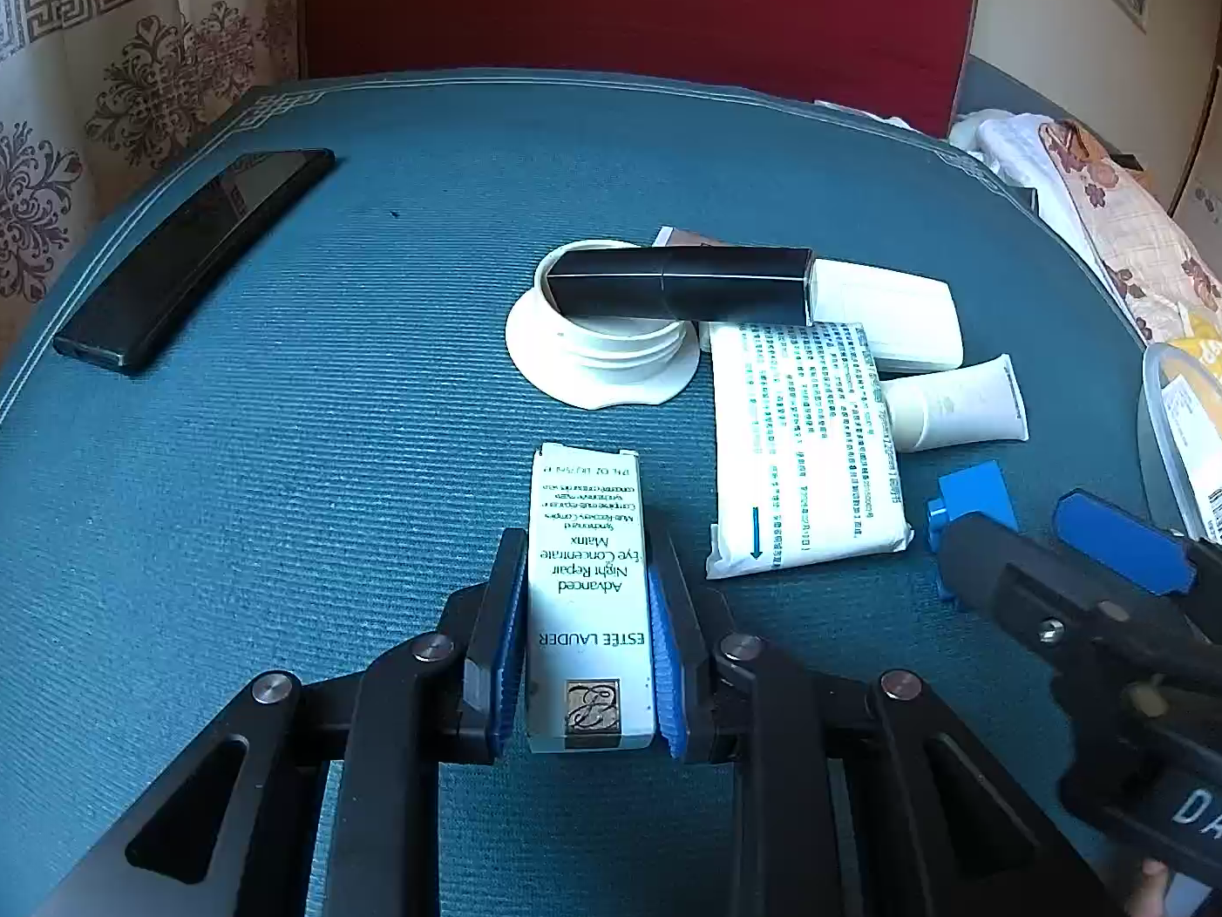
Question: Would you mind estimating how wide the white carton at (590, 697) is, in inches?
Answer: 0.9

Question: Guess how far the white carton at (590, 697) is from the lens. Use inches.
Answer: 3.5

